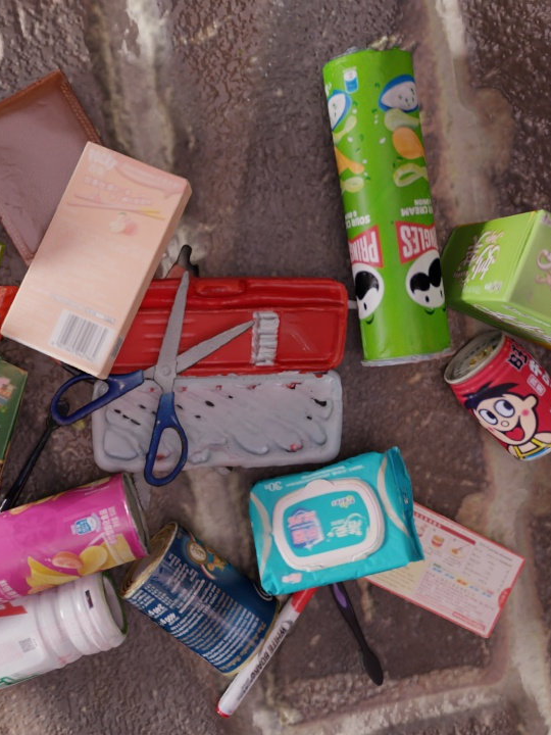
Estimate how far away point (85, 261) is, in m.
0.673
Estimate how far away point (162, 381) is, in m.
0.703
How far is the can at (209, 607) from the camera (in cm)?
75.6
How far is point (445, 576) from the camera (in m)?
0.778
